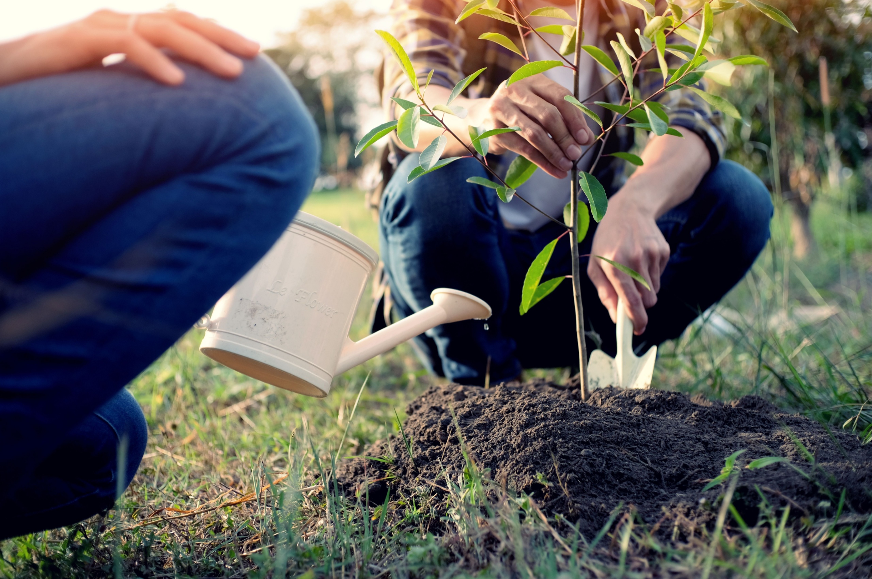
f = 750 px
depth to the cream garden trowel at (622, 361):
89.6 cm
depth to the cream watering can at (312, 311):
80.0 cm
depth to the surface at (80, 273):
58.8 cm
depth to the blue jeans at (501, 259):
105.6 cm
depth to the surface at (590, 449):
71.8 cm
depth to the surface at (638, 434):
74.9 cm
